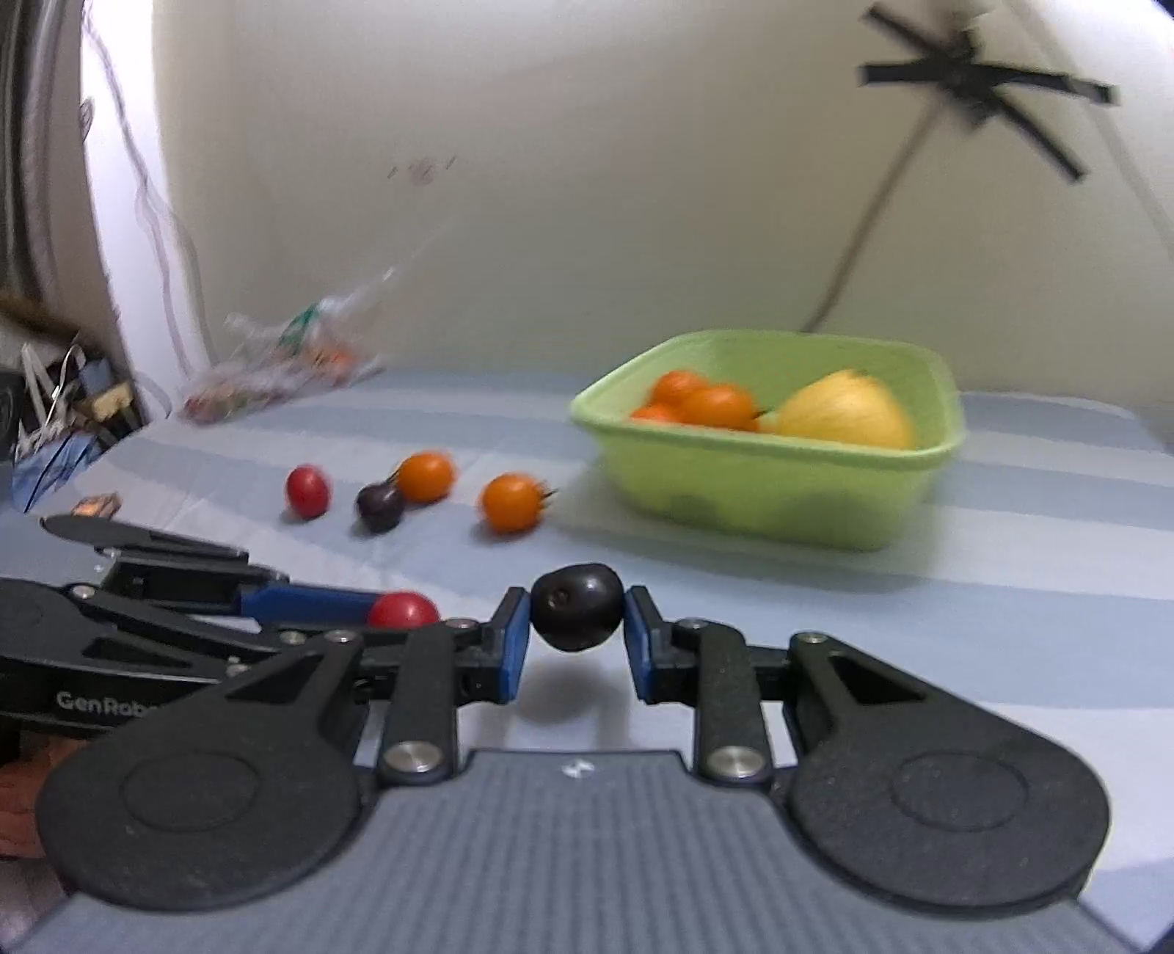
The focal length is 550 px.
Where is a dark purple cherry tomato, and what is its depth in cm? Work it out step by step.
Pixel: (577, 606)
Edge pixels: (577, 564), (577, 652)
Size in pixels = 652 - 564 = 88 px
Real size: about 2.4 cm
Distance from the camera = focal length * real size / size in pixels = 550 * 2.4 / 88 = 15.0 cm
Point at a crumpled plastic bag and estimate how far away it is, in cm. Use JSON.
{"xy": [287, 360], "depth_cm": 58.8}
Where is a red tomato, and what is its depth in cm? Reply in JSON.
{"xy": [307, 492], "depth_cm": 30.4}
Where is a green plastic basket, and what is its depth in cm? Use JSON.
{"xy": [771, 485], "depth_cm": 21.2}
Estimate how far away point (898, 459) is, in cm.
17.5
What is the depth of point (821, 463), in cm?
19.1
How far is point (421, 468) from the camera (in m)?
0.30
